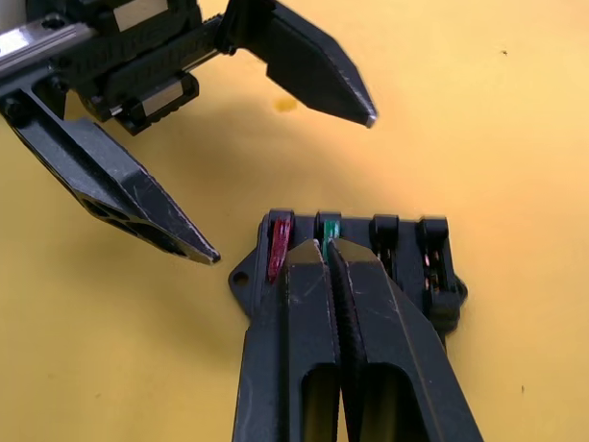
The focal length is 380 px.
range offset the green fuse at (328, 226) behind the spot at (272, 353) (centimetres): 8.0
farther target (the spot at (53, 166), the spot at (430, 305)): spot at (430, 305)
distance from camera to the spot at (369, 288) (centimetres): 7.1
depth to the spot at (236, 38) (centimetres): 16.4
nearer the camera, the spot at (312, 264) or the spot at (40, 139): spot at (312, 264)
